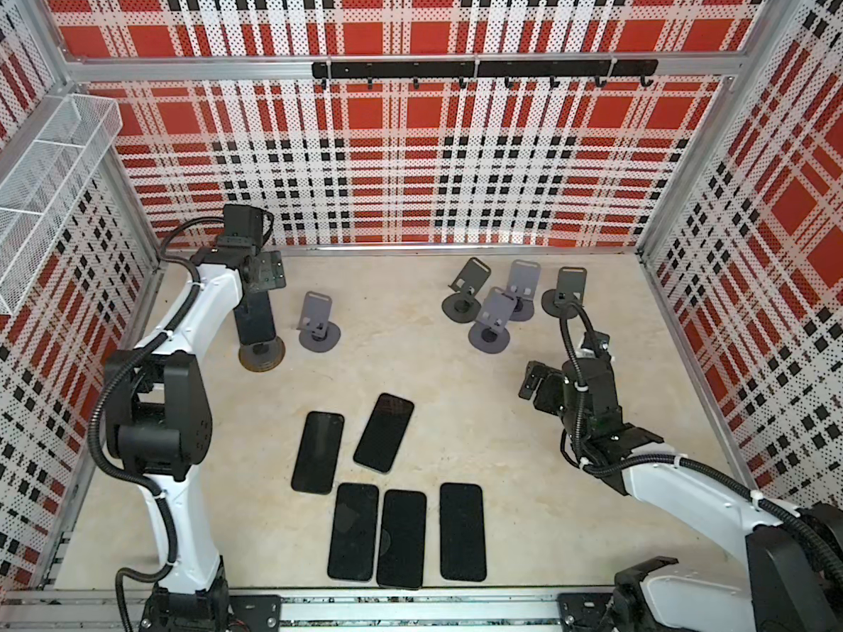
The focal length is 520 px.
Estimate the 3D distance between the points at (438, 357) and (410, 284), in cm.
20.3
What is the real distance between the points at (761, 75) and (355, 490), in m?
1.00
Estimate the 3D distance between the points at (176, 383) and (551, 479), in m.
0.66
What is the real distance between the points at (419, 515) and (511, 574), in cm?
16.2
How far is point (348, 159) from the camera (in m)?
1.09
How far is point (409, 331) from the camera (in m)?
1.09
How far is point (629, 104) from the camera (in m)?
0.99
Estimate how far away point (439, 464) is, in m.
0.91
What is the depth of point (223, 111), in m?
0.99
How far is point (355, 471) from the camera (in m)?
0.89
